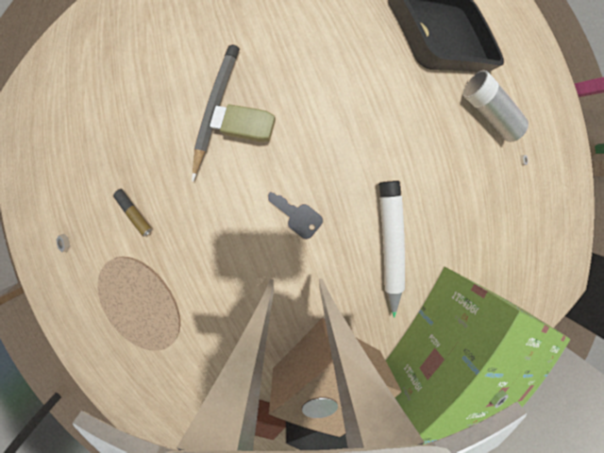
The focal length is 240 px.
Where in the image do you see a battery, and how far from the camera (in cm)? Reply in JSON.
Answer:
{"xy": [132, 212], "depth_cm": 14.8}

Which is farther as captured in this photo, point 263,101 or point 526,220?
point 526,220

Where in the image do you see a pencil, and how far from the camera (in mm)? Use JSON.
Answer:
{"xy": [212, 105], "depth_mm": 139}

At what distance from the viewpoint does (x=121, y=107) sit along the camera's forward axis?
0.141 m

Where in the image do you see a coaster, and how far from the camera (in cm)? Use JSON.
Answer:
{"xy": [139, 303], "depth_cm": 16.7}

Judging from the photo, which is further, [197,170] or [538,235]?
[538,235]

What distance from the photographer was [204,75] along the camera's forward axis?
0.467 feet

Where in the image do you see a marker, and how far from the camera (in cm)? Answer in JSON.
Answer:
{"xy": [393, 241], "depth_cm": 15.4}

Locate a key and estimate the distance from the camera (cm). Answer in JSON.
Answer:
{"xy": [297, 216], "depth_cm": 16.0}

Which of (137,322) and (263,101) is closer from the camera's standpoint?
(263,101)

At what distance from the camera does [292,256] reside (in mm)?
168

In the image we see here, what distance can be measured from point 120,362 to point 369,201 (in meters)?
0.312

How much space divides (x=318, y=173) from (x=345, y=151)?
25mm

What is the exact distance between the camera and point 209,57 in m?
0.139

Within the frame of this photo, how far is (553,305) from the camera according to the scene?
0.666 ft

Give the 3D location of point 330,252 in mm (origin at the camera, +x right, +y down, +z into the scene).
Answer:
(21, 19, 169)

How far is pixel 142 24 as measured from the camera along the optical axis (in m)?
0.126

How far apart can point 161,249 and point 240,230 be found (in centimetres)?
6.8

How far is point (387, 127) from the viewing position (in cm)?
15.5

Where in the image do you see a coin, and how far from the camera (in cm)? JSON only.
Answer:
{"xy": [320, 407], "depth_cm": 12.9}

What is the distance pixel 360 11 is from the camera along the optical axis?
0.136 m

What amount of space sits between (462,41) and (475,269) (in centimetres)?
21.9

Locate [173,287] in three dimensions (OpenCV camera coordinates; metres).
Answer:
(-0.105, 0.050, 0.169)
